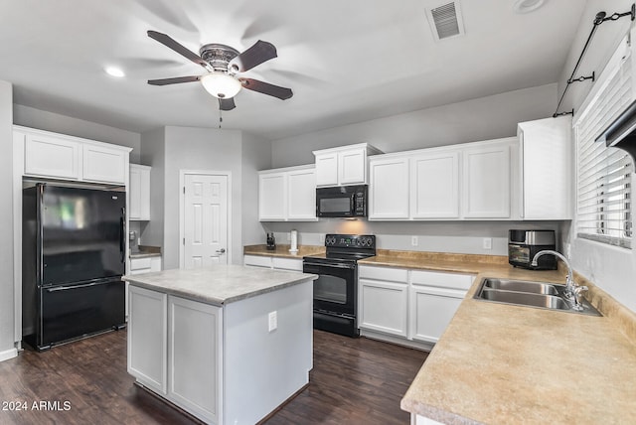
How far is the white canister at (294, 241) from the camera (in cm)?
473.8
